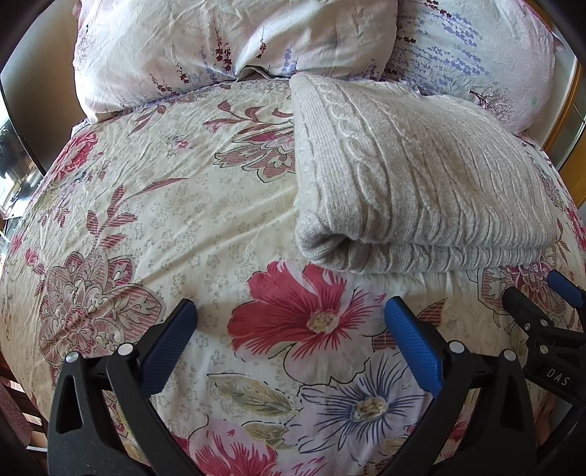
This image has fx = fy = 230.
**Which one is more in the foreground, the bed cover at 175,220 or the surface at 336,304?**
The surface at 336,304

**Tell me how far into the scene the surface at 144,201 sits, measured from the camera. Report lengths in millimeters.**
About 143 mm

**Say which is nearer to the lens: the surface at 179,384 or the surface at 406,69.**
The surface at 179,384

**Find the distance between the surface at 257,111 and the camera. Report lengths in millimeters.**
About 209 mm

**Is the gap between the camera and the surface at 245,304 smaller than 180 mm?**
Yes

**Tell me the distance between the bed cover at 175,220 and the surface at 406,69. Report lengths in millimeters.**
About 361 mm

